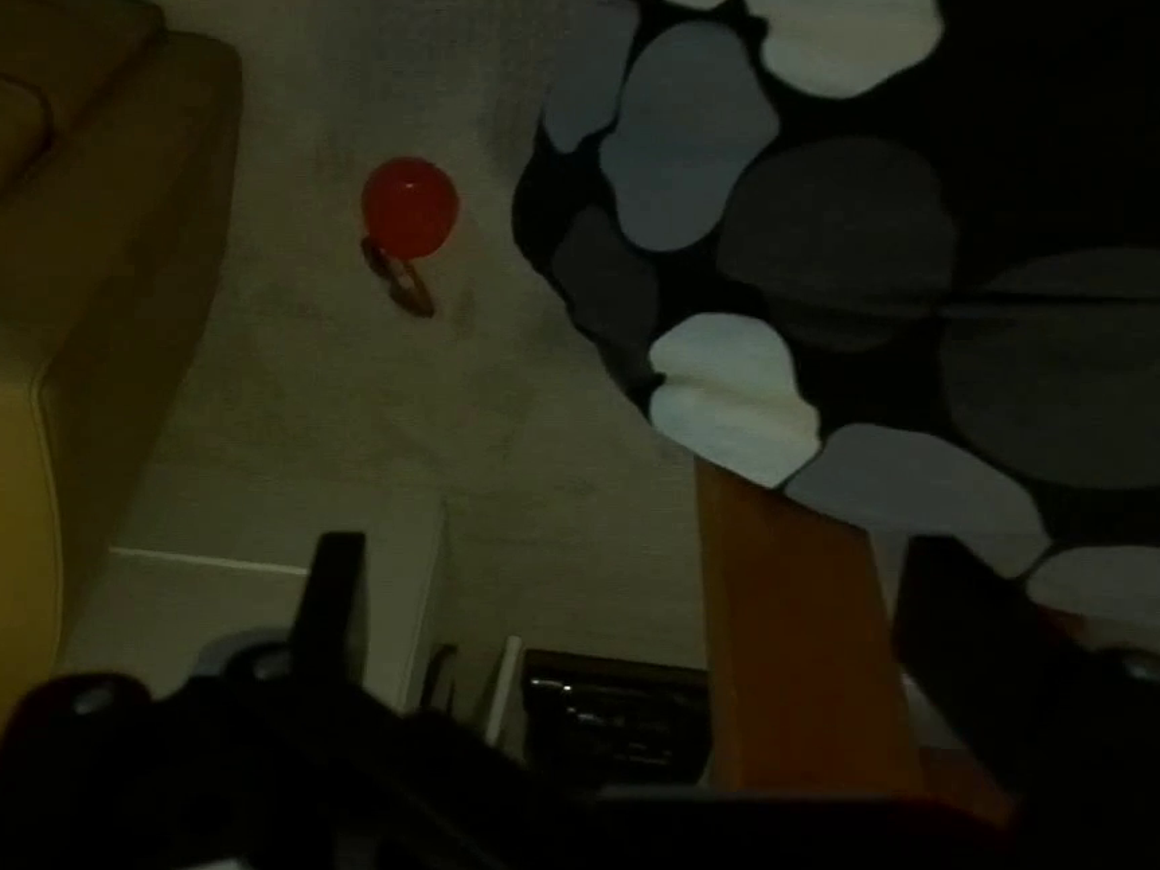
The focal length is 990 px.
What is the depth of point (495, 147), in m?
1.14
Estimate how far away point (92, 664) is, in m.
1.38
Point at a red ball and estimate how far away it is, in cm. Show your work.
Location: (409, 187)
Edges: (410, 157), (410, 258)
Apparent size = 258 - 157 = 101 px
Actual size ≈ 12.7 cm
Depth = focal length × actual size / apparent size = 990 × 12.7 / 101 = 124.5 cm
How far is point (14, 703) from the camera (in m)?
1.07
